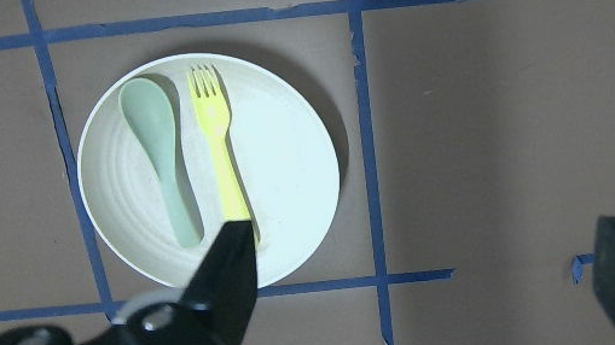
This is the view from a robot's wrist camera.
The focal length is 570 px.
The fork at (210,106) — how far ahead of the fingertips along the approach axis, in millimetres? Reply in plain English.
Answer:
The forward offset of the fork at (210,106) from the gripper's fingertips along the approach axis is 270 mm.
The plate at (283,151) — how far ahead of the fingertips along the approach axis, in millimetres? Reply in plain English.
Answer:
The forward offset of the plate at (283,151) from the gripper's fingertips along the approach axis is 284 mm.
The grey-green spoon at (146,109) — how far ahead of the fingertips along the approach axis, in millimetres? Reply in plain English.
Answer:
The forward offset of the grey-green spoon at (146,109) from the gripper's fingertips along the approach axis is 278 mm.
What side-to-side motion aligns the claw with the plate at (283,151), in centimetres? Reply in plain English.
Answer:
Lining my fingers up with the plate at (283,151) takes a sideways move of 9.8 cm to the left.
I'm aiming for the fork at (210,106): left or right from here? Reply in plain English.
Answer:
To grasp the fork at (210,106), the jaws have to slide left.
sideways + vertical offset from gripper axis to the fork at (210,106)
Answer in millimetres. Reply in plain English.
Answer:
The in-plane displacement from the gripper axis to the fork at (210,106) amounts to 149 mm to the left and 26 mm down.
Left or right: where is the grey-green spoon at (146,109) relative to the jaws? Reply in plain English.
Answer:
To center on the grey-green spoon at (146,109), the arm must translate left.
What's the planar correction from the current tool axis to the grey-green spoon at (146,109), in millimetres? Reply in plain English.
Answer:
In the end effector's frame, pointing the fingers straight at the grey-green spoon at (146,109) calls for a shift of 203 mm to the left and 30 mm down.
